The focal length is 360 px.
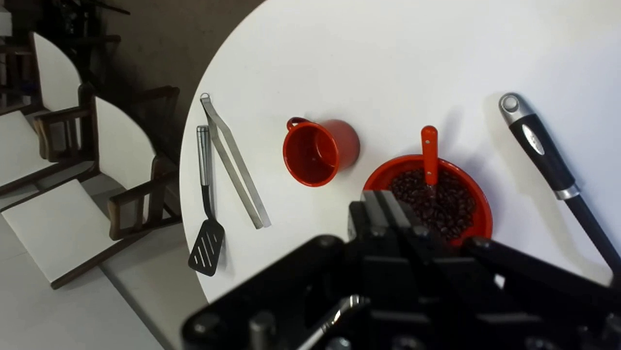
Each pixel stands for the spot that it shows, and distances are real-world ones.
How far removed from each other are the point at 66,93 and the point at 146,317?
1.165 metres

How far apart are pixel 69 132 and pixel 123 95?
76.1 cm

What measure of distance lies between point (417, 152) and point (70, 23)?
240.8 centimetres

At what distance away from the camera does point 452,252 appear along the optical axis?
0.121m

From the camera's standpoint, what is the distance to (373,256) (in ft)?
0.361

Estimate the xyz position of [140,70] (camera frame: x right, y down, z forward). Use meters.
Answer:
(-1.035, -0.635, 2.174)

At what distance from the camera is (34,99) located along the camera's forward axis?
207.0 centimetres

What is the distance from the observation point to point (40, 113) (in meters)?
2.007

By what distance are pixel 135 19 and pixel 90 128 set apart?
766mm

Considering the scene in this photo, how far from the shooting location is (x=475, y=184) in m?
0.435

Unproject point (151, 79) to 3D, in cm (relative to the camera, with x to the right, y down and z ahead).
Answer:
(-95.0, -56.8, 213.7)

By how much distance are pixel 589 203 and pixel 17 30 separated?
8.104ft

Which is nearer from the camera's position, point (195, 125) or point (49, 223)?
point (195, 125)

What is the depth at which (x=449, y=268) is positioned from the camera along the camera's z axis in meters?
0.101

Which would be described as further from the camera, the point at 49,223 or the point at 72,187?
the point at 72,187

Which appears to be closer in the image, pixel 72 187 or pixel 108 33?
pixel 72 187

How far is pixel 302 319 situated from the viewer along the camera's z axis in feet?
0.352

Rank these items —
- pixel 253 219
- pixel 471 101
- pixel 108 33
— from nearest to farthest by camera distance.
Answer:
pixel 471 101 < pixel 253 219 < pixel 108 33

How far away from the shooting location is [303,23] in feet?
1.767

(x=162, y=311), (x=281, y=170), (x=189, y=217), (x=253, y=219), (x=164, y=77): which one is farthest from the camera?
(x=164, y=77)

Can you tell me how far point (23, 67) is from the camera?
79.17 inches

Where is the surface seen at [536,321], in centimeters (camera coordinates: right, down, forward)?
(5.1, 3.3, 8.0)

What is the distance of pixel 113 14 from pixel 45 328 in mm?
1773
